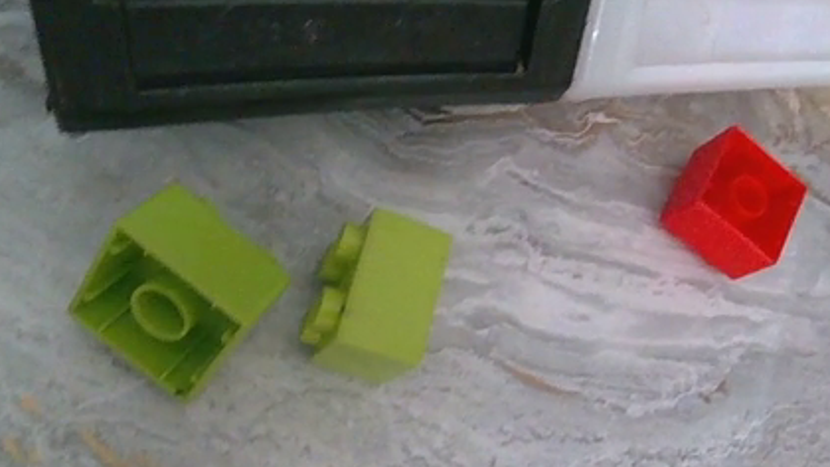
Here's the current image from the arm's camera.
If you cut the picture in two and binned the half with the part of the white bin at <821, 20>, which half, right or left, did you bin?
Right.
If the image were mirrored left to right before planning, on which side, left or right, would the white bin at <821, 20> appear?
Left.
